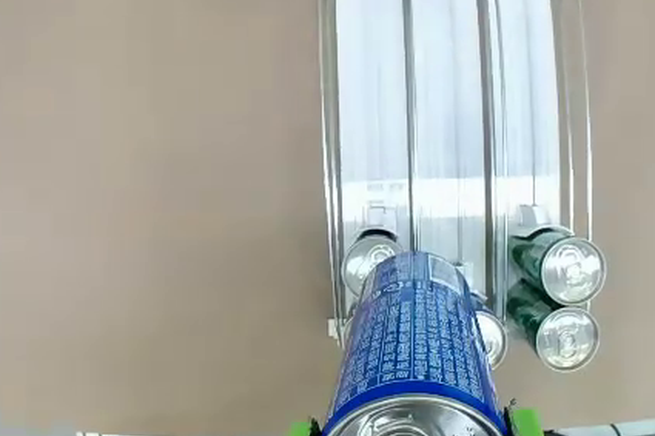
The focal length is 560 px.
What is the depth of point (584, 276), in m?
0.400
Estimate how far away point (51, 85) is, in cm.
51.7
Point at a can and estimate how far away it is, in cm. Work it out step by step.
Location: (561, 264)
Endpoints: (536, 286), (579, 237)
Span in the image = sqrt((579 - 536)**2 + (286 - 237)**2) = 65 px
Actual span ~ 4.9 cm
Distance from the camera = focal length * actual span / span in the image = 560 * 4.9 / 65 = 42.2 cm
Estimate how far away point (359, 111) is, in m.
0.510
